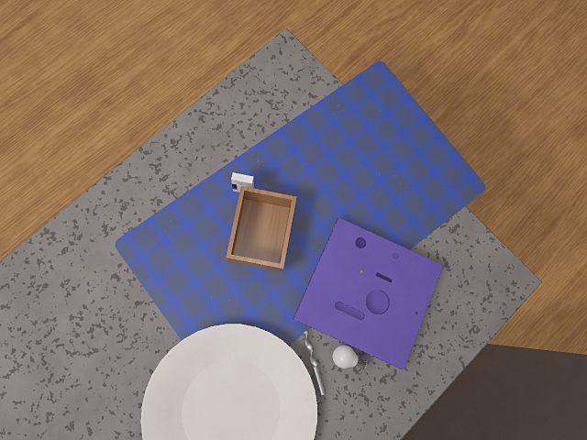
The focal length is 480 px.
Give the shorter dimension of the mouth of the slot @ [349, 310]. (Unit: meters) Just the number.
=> 0.01
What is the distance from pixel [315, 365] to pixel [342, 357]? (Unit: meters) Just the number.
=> 0.04
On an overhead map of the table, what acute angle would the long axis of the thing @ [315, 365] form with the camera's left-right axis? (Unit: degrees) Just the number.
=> 74
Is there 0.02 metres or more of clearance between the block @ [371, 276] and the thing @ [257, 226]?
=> yes
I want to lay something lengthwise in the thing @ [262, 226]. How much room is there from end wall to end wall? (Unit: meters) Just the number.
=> 0.09
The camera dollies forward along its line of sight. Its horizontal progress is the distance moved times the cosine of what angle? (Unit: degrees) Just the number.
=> 78
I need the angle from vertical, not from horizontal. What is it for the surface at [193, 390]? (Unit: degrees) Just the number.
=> 89
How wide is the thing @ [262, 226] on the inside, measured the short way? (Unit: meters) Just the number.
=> 0.07
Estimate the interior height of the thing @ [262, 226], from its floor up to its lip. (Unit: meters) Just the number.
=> 0.05
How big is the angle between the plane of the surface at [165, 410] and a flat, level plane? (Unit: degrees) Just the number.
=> 23
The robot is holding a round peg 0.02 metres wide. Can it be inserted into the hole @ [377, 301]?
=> yes
